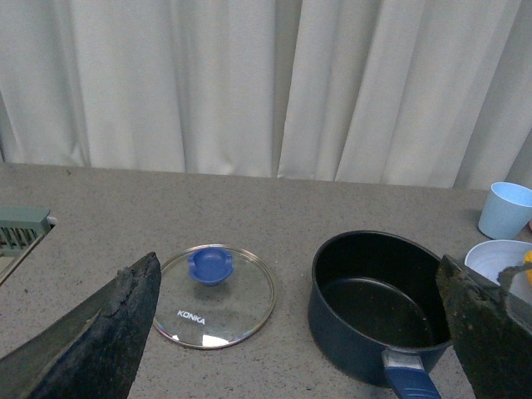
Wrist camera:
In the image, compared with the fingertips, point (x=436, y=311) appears lower.
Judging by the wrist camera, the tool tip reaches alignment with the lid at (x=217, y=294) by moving down.
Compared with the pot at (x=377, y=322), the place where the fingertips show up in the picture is higher.
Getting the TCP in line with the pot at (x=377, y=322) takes 5.1 inches to the right and 10.5 inches down.
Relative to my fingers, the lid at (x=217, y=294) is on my left.
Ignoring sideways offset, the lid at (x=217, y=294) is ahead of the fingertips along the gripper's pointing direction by 9.6 inches.
